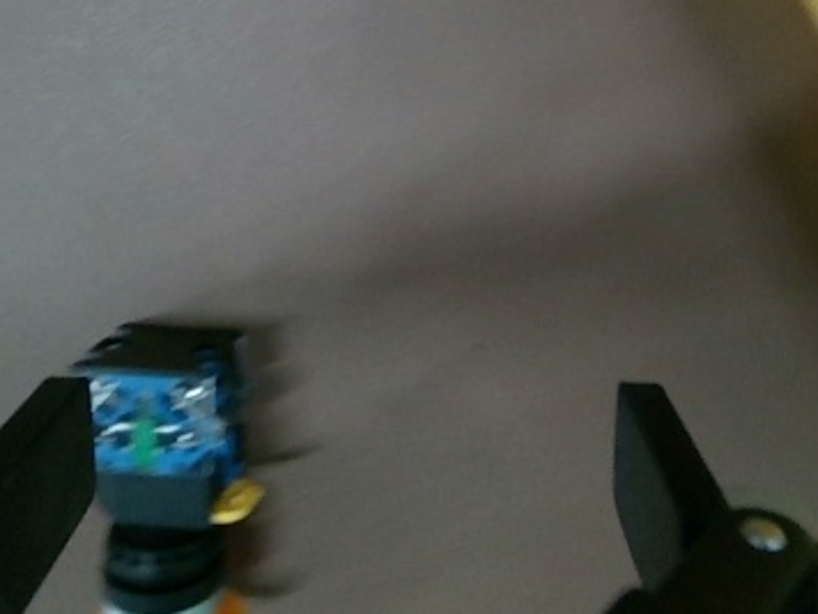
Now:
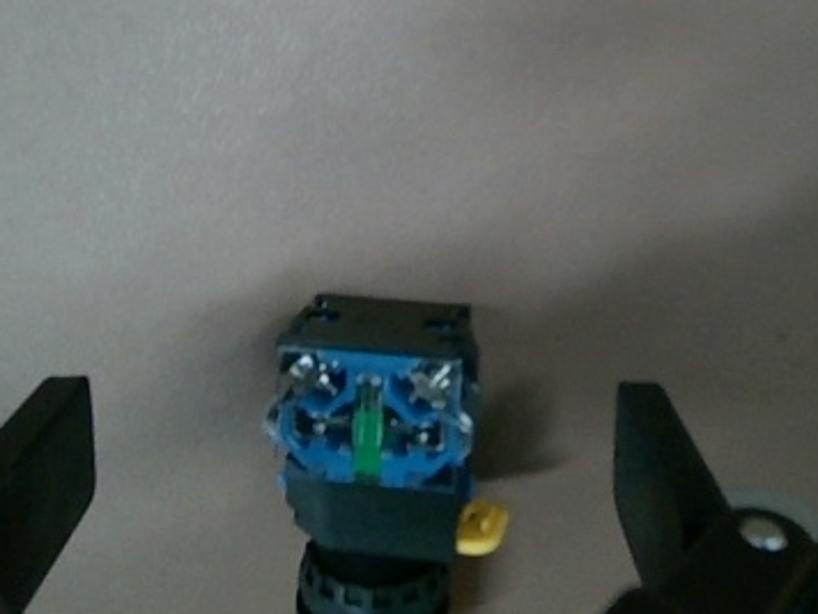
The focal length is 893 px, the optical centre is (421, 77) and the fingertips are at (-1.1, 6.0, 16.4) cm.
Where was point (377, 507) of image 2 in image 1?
[153, 491]
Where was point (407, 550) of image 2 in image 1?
[177, 522]
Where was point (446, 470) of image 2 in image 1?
[202, 461]
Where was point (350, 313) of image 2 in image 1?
[138, 342]
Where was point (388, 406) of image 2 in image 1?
[156, 415]
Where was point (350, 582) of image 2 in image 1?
[137, 548]
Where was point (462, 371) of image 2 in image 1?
[218, 384]
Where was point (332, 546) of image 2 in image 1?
[124, 521]
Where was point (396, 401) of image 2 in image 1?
[162, 411]
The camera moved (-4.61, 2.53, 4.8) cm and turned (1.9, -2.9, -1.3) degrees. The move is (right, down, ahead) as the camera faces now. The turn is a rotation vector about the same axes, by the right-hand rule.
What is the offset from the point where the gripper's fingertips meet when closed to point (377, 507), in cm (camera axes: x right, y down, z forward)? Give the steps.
Match in image 1: (153, 491)
Lens distortion: small
Without the rotation = (153, 491) rotated by (-1.9, 2.9, 1.3) degrees = (188, 516)
Shift in x = 188 - 377 = -189 px
Pixels from centre = 188 - 421 = -233 px
Depth = (focal length * move right - pixels from centre * move ahead) / shift = (893 * (-4.61) - (-233) * 4.8) / (-189) = (-4116.73 - (-1118.4)) / (-189) = -2998.33 / (-189) = 15.9 cm
Right of the camera = (x - centre x) * depth / focal length = (377 - 421) * 15.9 / 893 = -0.8 cm
Down from the camera = (y - centre y) * depth / focal length = (507 - 77) * 15.9 / 893 = 7.7 cm
Offset = (right, down, depth) - fingertips = (-0.8, 7.7, 15.9) - (-1.1, 6.0, 16.4) = (0.3, 1.7, -0.5) cm
Is that point where the fingertips would close? maybe
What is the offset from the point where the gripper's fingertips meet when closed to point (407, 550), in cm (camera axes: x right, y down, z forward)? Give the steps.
Match in image 1: (177, 522)
Lens distortion: small
Without the rotation = (177, 522) rotated by (-1.9, 2.9, 1.3) degrees = (211, 548)
Shift in x = 211 - 407 = -196 px
Pixels from centre = 211 - 421 = -210 px
Depth = (focal length * move right - pixels from centre * move ahead) / shift = (893 * (-4.61) - (-210) * 4.8) / (-196) = (-4116.73 - (-1008)) / (-196) = -3108.73 / (-196) = 15.9 cm
Right of the camera = (x - centre x) * depth / focal length = (407 - 421) * 15.9 / 893 = -0.2 cm
Down from the camera = (y - centre y) * depth / focal length = (550 - 77) * 15.9 / 893 = 8.4 cm
Offset = (right, down, depth) - fingertips = (-0.2, 8.4, 15.9) - (-1.1, 6.0, 16.4) = (0.9, 2.4, -0.5) cm
Is that point where the fingertips would close? no
